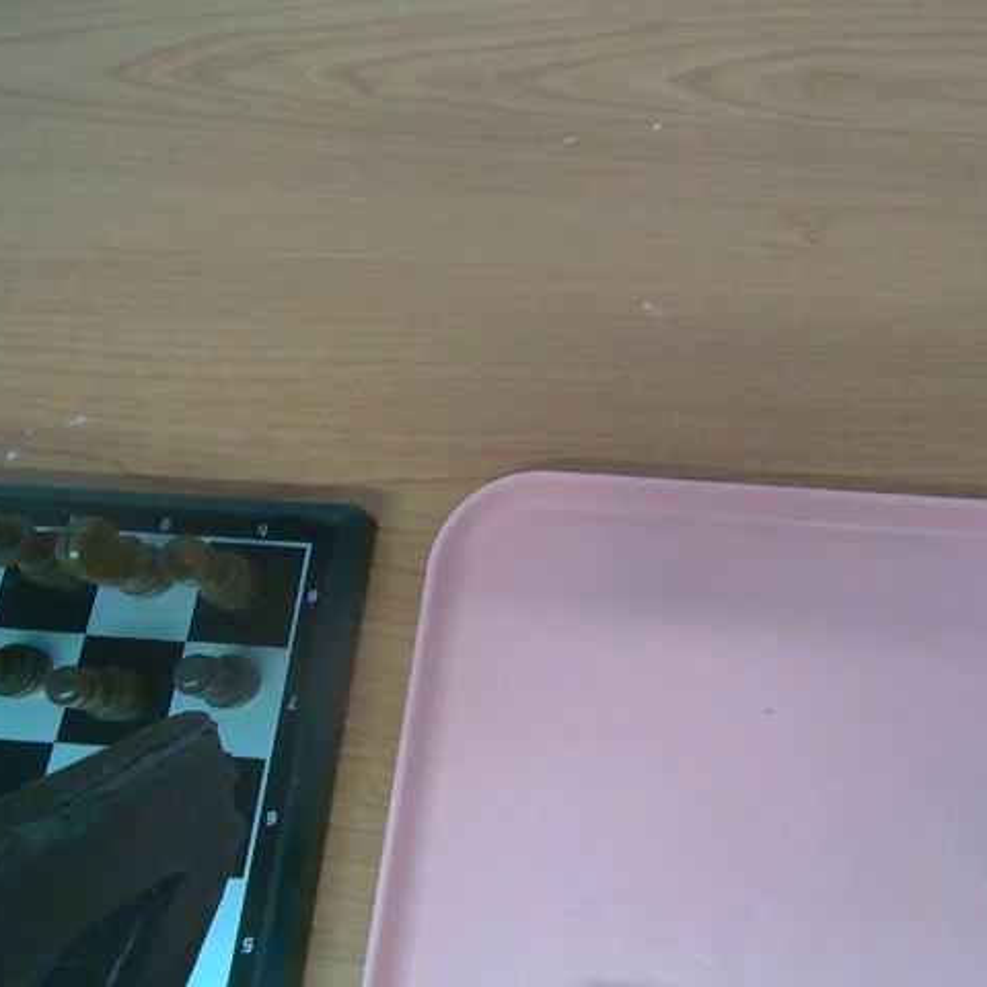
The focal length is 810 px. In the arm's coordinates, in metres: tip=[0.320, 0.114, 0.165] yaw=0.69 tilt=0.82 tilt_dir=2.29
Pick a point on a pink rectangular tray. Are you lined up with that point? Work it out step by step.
Pink rectangular tray: pixel (720, 718)
Spot straight below the gripper: (637, 795)
Offset right in the picture ≈ 0.026 m
Offset up in the picture ≈ 0.022 m
Picture right, in the arm's axes = (cos(yaw), sin(yaw)) = (cos(0.69), sin(0.69)) = (0.771, 0.637)
Picture up, in the arm's axes = (-sin(yaw), cos(yaw)) = (-0.637, 0.771)
Move = offset right · picture right + offset up · picture up = 0.026 · (0.771, 0.637) + 0.022 · (-0.637, 0.771) = (0.006, 0.034) m
Target = tip + move = (0.320, 0.114) + (0.006, 0.034) = (0.326, 0.148) m
Length of the move = √(0.006² + 0.034²) = 0.035 m
Lined up (within 0.02 m)? 0.035 ≥ 0.02, so no
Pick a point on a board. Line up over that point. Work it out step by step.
Board: pixel (309, 550)
Spot straight below the gripper: (637, 795)
Offset right in the picture ≈ -0.103 m
Offset up in the picture ≈ 0.069 m
Picture right, in the arm's axes = (cos(yaw), sin(yaw)) = (cos(0.69), sin(0.69)) = (0.771, 0.637)
Picture up, in the arm's axes = (-sin(yaw), cos(yaw)) = (-0.637, 0.771)
Move = offset right · picture right + offset up · picture up = -0.103 · (0.771, 0.637) + 0.069 · (-0.637, 0.771) = (-0.123, -0.012) m
Target = tip + move = (0.320, 0.114) + (-0.123, -0.012) = (0.197, 0.102) m
Length of the move = √((-0.123)² + (-0.012)²) = 0.124 m
Lined up before moving (within 0.02 m)? 0.124 ≥ 0.02, so no
